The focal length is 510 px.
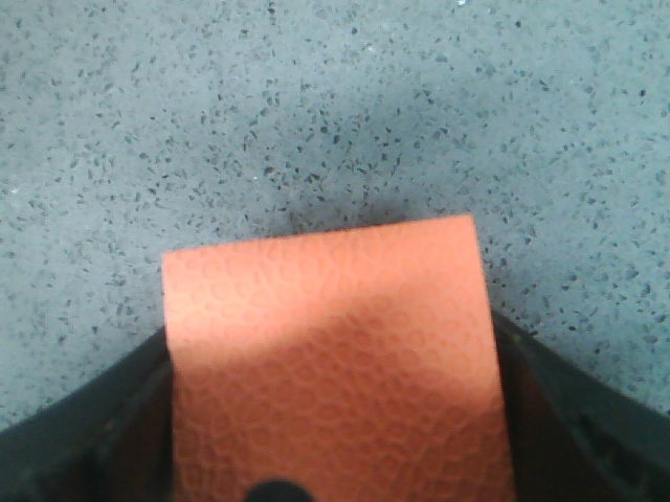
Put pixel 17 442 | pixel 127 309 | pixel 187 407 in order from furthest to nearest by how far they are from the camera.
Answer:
pixel 127 309 > pixel 187 407 > pixel 17 442

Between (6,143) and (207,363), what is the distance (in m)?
0.128

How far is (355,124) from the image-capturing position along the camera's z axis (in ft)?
0.558

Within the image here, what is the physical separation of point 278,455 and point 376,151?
0.342 ft

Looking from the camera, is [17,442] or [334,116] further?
[334,116]

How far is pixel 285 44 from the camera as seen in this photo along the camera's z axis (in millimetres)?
177

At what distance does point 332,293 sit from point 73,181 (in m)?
0.116

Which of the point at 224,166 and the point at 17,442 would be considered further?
the point at 224,166

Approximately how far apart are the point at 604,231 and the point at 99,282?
158mm

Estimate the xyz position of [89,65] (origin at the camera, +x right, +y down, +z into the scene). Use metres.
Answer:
(-0.084, -0.056, 0.177)

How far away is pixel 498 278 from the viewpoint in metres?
0.158

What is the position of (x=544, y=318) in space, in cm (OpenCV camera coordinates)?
(6.3, 2.7, 15.6)

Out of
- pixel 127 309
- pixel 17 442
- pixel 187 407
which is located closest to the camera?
pixel 17 442

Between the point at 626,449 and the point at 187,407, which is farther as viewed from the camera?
the point at 187,407

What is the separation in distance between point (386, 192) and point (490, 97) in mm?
47

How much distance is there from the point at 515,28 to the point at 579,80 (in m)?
0.027

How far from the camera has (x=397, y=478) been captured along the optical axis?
0.293ft

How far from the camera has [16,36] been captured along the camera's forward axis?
18.0 centimetres

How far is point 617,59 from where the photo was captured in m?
0.171

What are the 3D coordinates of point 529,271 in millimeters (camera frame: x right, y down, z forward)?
(59, 13, 158)

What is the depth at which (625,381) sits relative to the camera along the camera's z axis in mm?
151

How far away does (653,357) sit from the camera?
0.152 m

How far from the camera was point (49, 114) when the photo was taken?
17.4 cm
